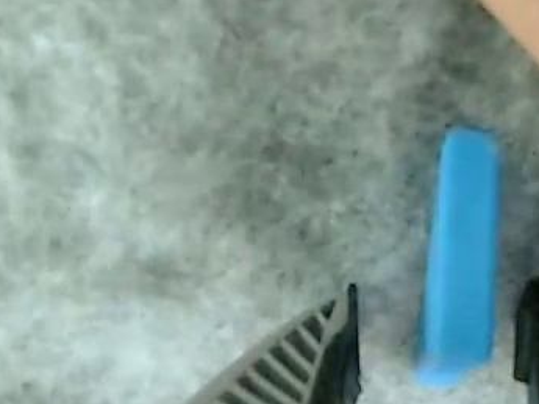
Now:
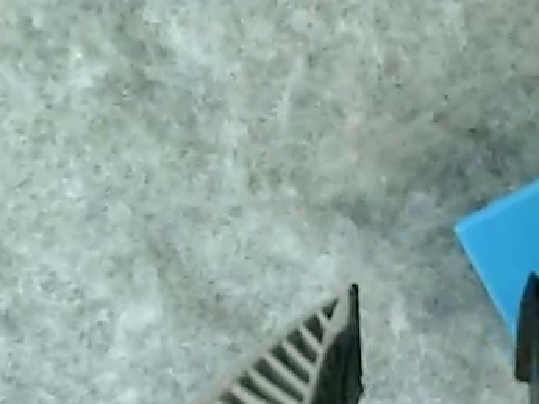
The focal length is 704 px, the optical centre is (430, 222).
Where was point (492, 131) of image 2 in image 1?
[291, 144]
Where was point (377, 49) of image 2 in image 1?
[103, 66]
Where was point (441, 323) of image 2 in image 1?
hidden
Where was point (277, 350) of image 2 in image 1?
on the gripper
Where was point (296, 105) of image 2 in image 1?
[21, 159]
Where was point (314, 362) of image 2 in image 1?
on the gripper
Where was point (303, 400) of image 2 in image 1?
on the gripper
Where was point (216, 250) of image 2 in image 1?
out of view
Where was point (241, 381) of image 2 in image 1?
on the gripper
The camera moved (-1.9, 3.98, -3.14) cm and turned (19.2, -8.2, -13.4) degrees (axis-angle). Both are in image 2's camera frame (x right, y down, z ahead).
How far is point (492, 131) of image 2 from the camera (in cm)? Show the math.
Match in image 1: (291, 144)
Lens distortion: small
Without the rotation = (291, 144) rotated by (-19.2, 8.2, 13.4) degrees = (386, 362)
Disparity in y = 362 - 131 = 231 px
Pixels from centre = 362 - 222 = 140 px
Depth = (focal length * move down - pixels from centre * move ahead) / disparity = (704 * 3.98 - 140 * (-3.14)) / 231 = (2801.92 - (-439.6)) / 231 = 3241.52 / 231 = 14.0 cm
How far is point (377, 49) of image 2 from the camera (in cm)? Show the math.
Match in image 1: (103, 66)
Lens distortion: small
Without the rotation = (103, 66) rotated by (-19.2, 8.2, 13.4) degrees = (241, 250)
Disparity in y = 250 - 49 = 201 px
Pixels from centre = 250 - 222 = 28 px
Depth = (focal length * move down - pixels from centre * move ahead) / disparity = (704 * 3.98 - 28 * (-3.14)) / 201 = (2801.92 - (-87.92)) / 201 = 2889.84 / 201 = 14.4 cm
